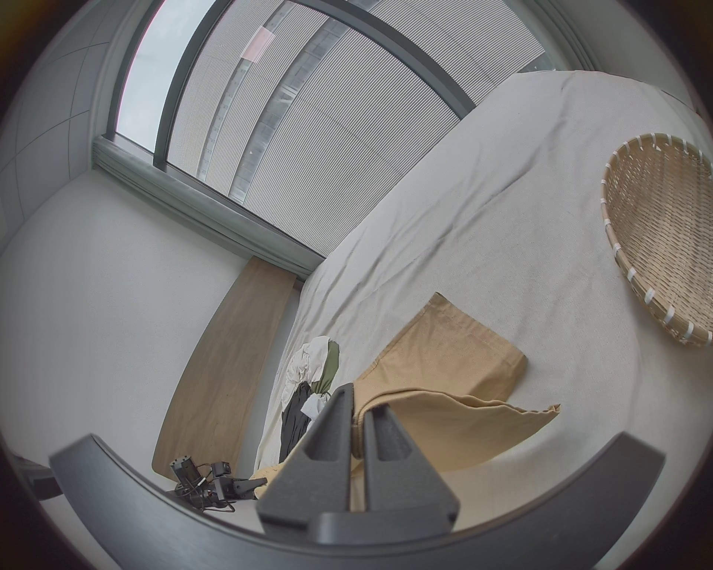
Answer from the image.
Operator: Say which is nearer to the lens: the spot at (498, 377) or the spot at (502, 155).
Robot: The spot at (498, 377)
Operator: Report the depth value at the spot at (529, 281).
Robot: 23.5 cm
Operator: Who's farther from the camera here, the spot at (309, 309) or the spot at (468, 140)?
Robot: The spot at (309, 309)
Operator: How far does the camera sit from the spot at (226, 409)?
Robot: 74.7 cm
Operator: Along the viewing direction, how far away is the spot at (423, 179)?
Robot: 70.6 cm
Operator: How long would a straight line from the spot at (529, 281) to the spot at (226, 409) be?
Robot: 121.8 cm
